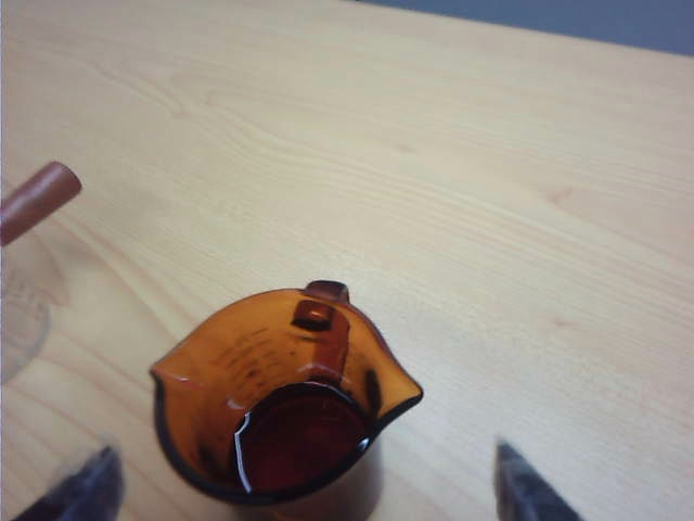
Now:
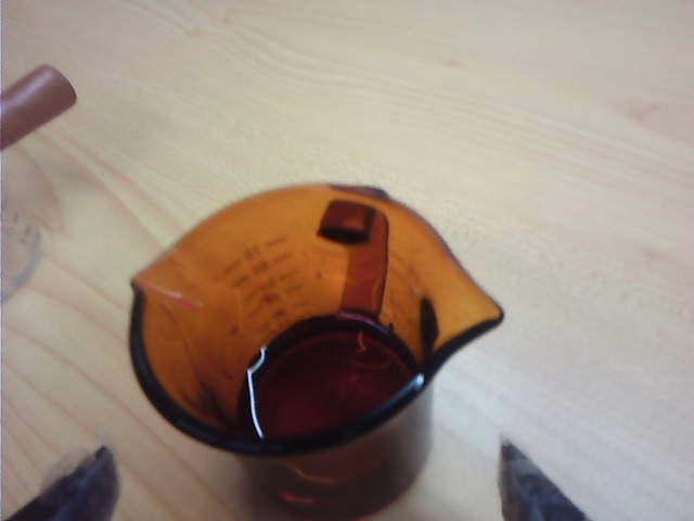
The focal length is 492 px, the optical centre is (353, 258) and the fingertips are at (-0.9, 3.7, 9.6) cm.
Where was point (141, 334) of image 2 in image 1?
[163, 416]
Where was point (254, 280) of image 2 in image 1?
[242, 361]
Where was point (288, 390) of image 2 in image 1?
[267, 446]
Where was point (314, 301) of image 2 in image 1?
[288, 372]
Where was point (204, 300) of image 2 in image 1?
[204, 381]
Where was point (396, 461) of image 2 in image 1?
[354, 501]
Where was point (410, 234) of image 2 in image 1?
[359, 329]
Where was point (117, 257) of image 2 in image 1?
[118, 328]
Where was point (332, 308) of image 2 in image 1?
[303, 378]
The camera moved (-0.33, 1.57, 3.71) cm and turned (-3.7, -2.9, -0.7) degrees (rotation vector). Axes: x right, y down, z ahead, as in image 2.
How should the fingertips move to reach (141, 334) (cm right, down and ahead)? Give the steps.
Match in image 1: (163, 416)
Lens distortion: small
With the camera's turn undone = (163, 416) rotated by (3.7, 2.9, 0.7) degrees = (193, 377)
Parallax in x = 193 - 141 = 52 px
Pixels from centre = 193 - 353 = -160 px
Depth = (focal length * move right - pixels from centre * move ahead) / parallax = (492 * (-0.33) - (-160) * 3.71) / 52 = (-162.36 - (-593.6)) / 52 = 431.24 / 52 = 8.3 cm
Right of the camera = (x - centre x) * depth / focal length = (141 - 353) * 8.3 / 492 = -3.6 cm
Down from the camera = (y - centre y) * depth / focal length = (334 - 258) * 8.3 / 492 = 1.3 cm
Offset = (right, down, depth) - fingertips = (-3.6, 1.3, 8.3) - (-0.9, 3.7, 9.6) = (-2.7, -2.4, -1.3) cm
Between the fingers? no
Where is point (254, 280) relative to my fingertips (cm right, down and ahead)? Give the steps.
Match in image 1: (242, 361)
Lens distortion: small
With the camera's turn undone = (242, 361) rotated by (3.7, 2.9, 0.7) degrees = (268, 326)
Parallax in y = 326 - 280 = 46 px
Pixels from centre = 326 - 258 = 68 px
Depth = (focal length * move down - pixels from centre * move ahead) / parallax = (492 * 1.57 - 68 * 3.71) / 46 = (772.44 - 252.28) / 46 = 520.16 / 46 = 11.3 cm
Right of the camera = (x - centre x) * depth / focal length = (254 - 353) * 11.3 / 492 = -2.3 cm
Down from the camera = (y - centre y) * depth / focal length = (280 - 258) * 11.3 / 492 = 0.5 cm
Offset = (right, down, depth) - fingertips = (-2.3, 0.5, 11.3) - (-0.9, 3.7, 9.6) = (-1.4, -3.2, 1.7) cm
Between the fingers? no
